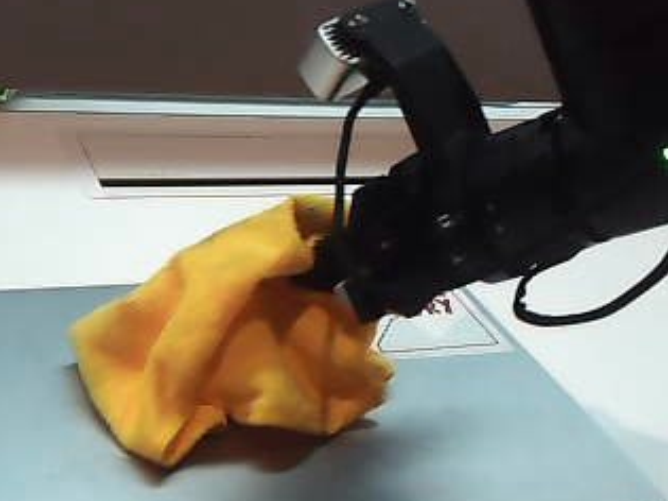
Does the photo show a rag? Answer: Yes.
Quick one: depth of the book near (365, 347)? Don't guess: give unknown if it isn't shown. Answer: unknown
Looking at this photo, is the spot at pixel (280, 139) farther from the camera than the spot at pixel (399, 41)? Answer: Yes.
